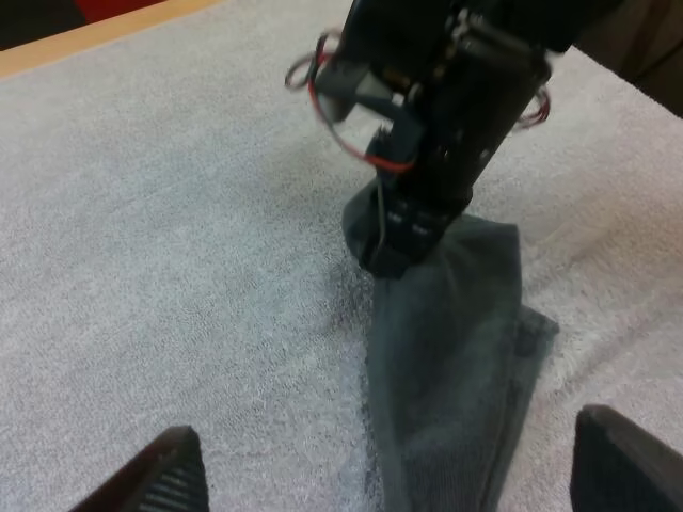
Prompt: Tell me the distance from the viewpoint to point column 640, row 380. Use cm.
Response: Its depth is about 45.9 centimetres.

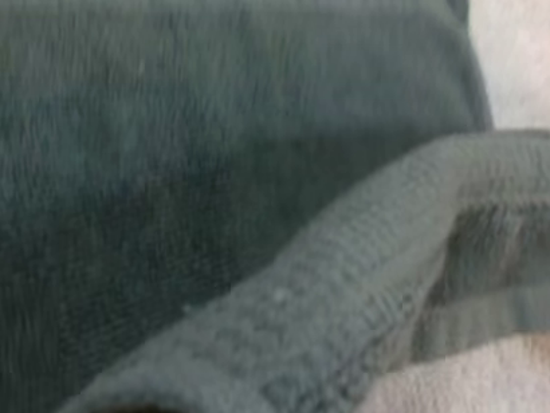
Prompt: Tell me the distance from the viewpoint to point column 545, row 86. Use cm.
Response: Its depth is about 33.9 centimetres.

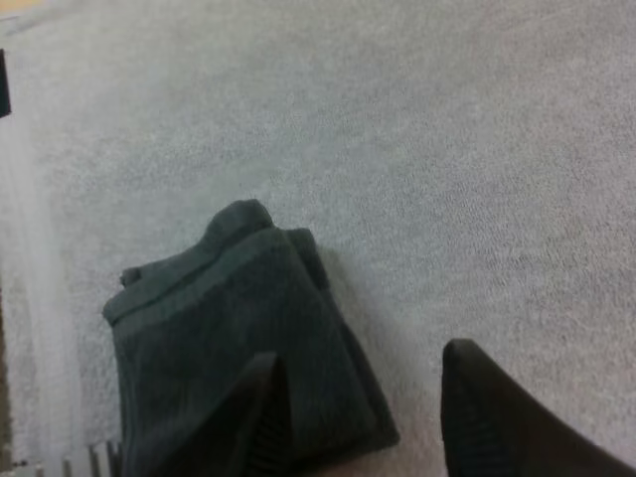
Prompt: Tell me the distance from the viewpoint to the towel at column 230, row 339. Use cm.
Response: Its depth is about 37.2 centimetres.

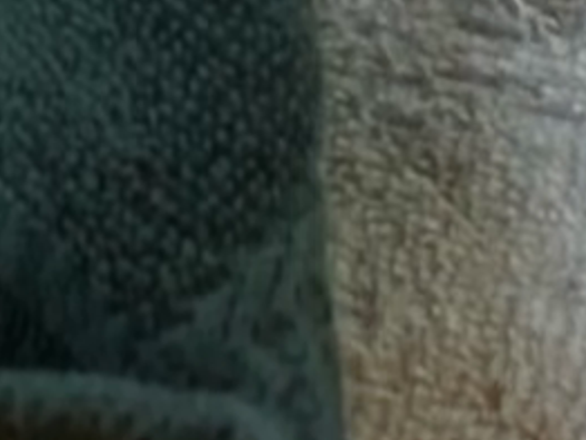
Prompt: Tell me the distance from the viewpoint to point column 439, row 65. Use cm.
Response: Its depth is about 15.0 centimetres.

